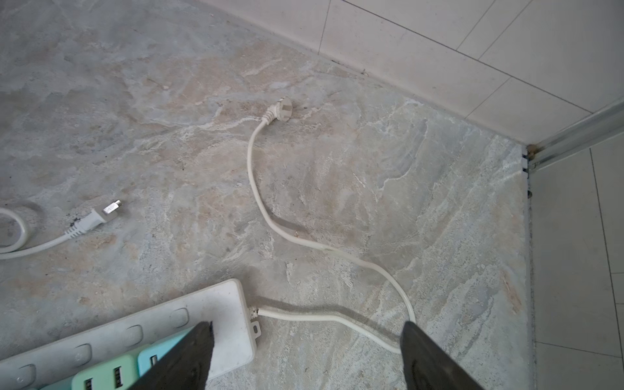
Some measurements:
How far is the white power strip at (46, 364) from the tool's pointing line, up or down, in the wrist camera image? In inches, please. down: 4.7
Measured only along the gripper's pointing direction, how far away from the fingertips is the white power strip at (46, 364)? In inches, please. Number only. 2.1
From the jaws, how far left or right is the white power strip at (46, 364)? In inches, please. left: 9.2
